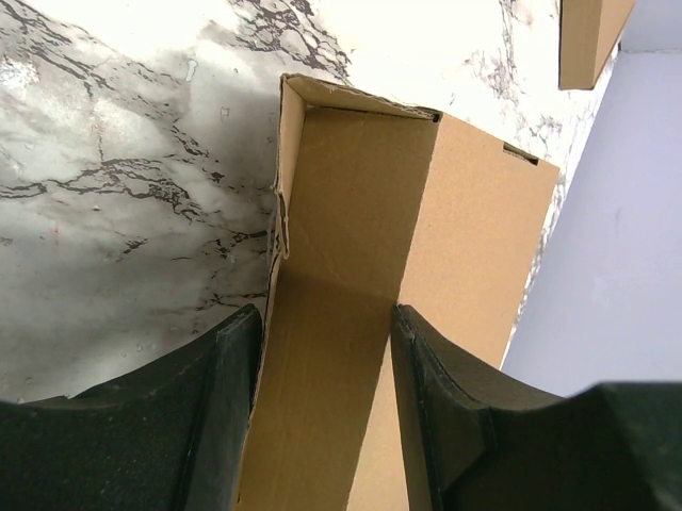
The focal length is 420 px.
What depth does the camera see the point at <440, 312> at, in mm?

About 183mm

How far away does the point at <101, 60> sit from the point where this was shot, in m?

About 0.108m

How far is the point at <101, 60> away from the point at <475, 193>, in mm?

About 137mm

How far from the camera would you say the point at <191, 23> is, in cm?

About 12.3cm

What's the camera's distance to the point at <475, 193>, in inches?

About 6.8in

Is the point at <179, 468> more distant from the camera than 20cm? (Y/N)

N

